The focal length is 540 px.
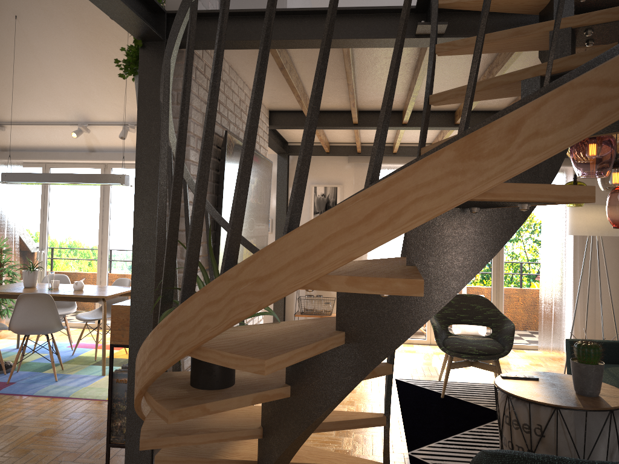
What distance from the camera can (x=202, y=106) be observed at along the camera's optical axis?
9.53 ft

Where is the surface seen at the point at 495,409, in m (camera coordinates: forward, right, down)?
(4.36, 1.51, 1.64)

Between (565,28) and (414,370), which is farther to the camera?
(414,370)

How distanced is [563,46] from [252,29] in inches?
56.0

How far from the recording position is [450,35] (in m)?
2.49

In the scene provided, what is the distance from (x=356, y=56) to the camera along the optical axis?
3.26m

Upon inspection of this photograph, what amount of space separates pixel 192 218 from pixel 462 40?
1363 mm

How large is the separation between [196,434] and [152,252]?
0.93 meters

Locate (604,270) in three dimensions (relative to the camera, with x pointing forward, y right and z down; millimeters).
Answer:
(6351, 3502, 732)

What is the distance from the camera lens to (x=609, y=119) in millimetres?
1247

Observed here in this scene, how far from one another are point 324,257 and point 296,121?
3.70m

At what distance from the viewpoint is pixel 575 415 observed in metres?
2.94

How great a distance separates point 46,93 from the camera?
6.43 m

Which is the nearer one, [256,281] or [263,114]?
[256,281]

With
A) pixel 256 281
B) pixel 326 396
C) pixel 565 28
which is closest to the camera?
pixel 256 281

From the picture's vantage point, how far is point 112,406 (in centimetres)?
318

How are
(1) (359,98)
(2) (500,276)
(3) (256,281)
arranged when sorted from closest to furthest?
(3) (256,281) < (1) (359,98) < (2) (500,276)

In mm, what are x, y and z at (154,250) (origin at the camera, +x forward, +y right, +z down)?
(2607, -755, 200)

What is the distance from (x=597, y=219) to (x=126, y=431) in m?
4.12

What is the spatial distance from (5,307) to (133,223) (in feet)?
18.4

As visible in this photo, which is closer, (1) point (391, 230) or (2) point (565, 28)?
(1) point (391, 230)

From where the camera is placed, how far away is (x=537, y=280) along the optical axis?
6.65 m

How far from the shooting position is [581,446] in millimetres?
2853
